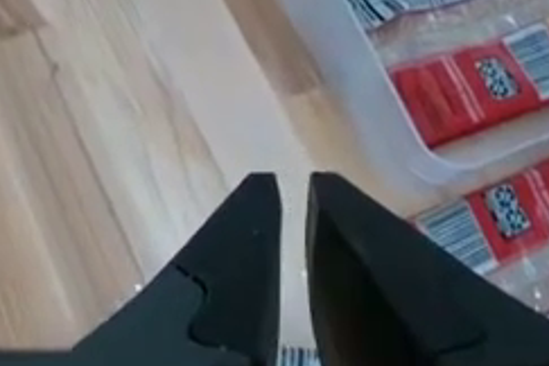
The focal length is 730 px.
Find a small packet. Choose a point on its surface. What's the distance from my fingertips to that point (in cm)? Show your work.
Where the fingertips would meet: pixel (291, 204), depth ≈ 10.9 cm
Small packet: pixel (511, 75), depth ≈ 36.2 cm
Ahead = object depth − fingertip depth = 36.2 − 10.9 = 25.3 cm
Right of the fingertips ≈ 13.4 cm
Down from the fingertips ≈ -2.0 cm
Distance = √(ahead² + right² + down²) = √(25.3² + 13.4² + (-2.0)²) = 28.7 cm
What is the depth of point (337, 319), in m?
0.089
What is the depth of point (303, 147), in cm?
36.7
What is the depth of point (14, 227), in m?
0.328
